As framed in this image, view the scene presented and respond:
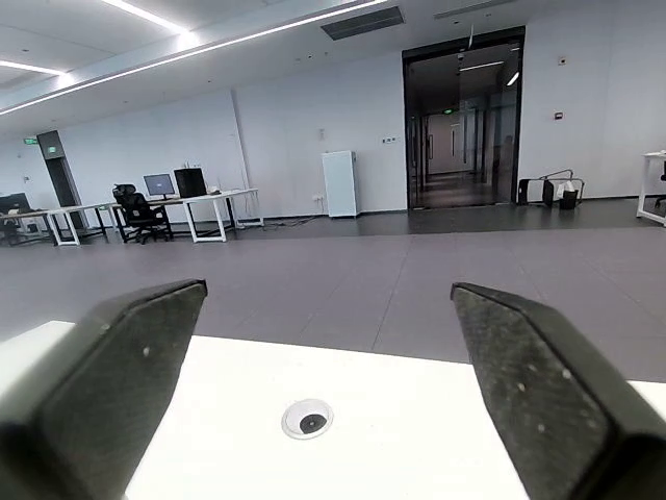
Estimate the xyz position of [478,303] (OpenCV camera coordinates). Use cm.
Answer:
(3.9, 1.0, 8.5)

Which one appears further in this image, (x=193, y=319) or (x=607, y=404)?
(x=193, y=319)

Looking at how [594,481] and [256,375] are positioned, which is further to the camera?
[256,375]

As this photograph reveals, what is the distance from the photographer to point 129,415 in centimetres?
6.5

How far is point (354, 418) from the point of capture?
344mm

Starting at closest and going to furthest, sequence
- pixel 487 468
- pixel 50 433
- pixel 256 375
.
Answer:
pixel 50 433, pixel 487 468, pixel 256 375

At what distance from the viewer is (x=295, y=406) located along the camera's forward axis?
37.2cm

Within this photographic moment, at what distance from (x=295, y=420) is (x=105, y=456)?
323 mm

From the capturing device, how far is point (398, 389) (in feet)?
1.244

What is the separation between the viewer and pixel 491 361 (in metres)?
0.079

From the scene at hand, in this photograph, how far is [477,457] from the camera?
0.935ft

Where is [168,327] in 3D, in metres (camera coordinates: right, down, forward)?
(-0.041, 0.015, 0.079)

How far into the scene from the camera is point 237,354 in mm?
494

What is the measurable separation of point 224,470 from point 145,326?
0.298 metres

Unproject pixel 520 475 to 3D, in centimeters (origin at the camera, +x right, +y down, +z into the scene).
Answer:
(4.1, 4.4, 6.7)

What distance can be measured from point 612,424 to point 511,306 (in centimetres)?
3.0

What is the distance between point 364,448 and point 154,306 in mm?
295

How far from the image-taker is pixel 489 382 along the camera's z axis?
0.079m

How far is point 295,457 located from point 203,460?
0.303 ft

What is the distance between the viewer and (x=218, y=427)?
0.355m

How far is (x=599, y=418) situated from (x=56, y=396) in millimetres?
85

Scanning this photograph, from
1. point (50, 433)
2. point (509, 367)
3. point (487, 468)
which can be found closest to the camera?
point (50, 433)

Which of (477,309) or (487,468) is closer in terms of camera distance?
(477,309)
